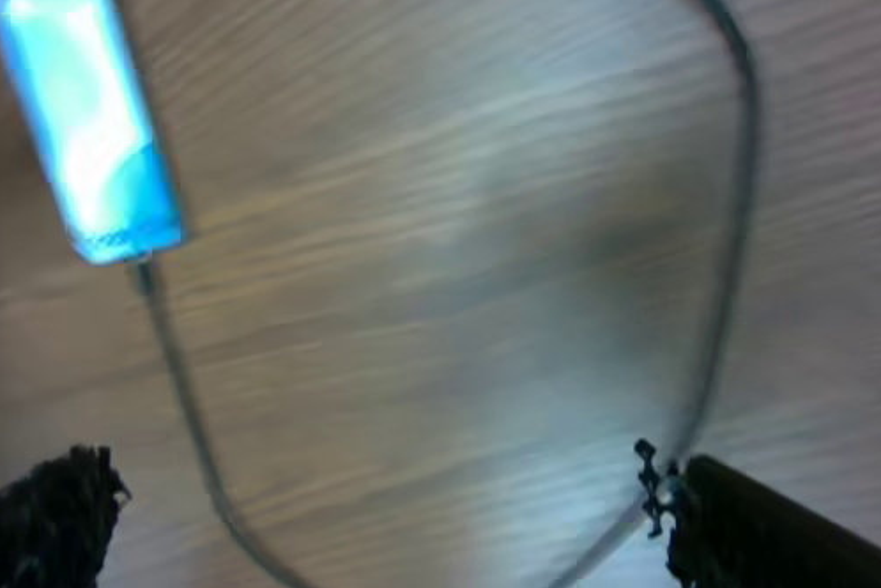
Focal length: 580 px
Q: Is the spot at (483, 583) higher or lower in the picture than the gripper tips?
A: In the picture, the spot at (483, 583) appears lower than the gripper tips.
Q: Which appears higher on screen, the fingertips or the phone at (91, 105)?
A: In the picture, the phone at (91, 105) appears higher than the fingertips.
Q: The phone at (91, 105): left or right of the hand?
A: Looks like left.
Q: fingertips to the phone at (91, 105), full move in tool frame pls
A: Move 171 mm to the left, 25 mm up and 248 mm forward.
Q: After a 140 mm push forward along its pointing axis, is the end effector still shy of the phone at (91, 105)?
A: Yes
